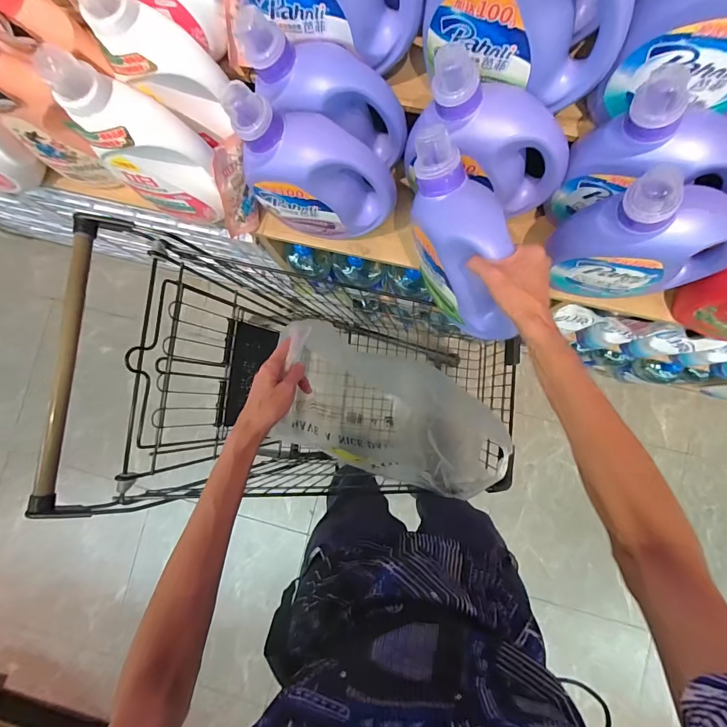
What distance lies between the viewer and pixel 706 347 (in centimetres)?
81.4

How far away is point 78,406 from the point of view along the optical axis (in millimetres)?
1521

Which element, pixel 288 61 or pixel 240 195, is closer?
pixel 288 61

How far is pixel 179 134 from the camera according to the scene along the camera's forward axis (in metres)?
0.543

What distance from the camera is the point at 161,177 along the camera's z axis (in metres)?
0.598

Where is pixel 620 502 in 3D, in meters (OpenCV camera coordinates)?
(0.229, 0.124, 0.348)

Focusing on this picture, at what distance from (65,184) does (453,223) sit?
0.822 metres

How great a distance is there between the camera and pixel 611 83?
0.519 meters

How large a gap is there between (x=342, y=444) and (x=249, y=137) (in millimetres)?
628

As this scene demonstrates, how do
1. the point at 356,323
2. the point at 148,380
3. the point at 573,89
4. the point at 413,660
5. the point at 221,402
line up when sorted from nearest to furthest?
the point at 413,660
the point at 573,89
the point at 148,380
the point at 221,402
the point at 356,323

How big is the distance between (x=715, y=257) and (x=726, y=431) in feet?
3.698

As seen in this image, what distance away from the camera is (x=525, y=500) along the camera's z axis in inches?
53.93

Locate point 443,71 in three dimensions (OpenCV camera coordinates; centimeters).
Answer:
(9.5, -34.5, 46.0)

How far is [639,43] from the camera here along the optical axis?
0.460 m

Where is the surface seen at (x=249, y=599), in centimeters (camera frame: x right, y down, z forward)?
(-40.7, 84.2, 138.9)

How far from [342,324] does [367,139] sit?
0.475 metres

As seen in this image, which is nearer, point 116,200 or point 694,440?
point 116,200

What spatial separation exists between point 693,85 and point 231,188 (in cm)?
64.6

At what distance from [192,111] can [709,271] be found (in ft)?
2.738

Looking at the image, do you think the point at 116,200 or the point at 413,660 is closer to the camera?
the point at 413,660

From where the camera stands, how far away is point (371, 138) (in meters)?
0.622

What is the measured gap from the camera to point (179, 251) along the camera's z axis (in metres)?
0.706

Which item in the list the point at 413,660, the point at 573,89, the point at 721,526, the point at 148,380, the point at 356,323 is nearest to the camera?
the point at 413,660
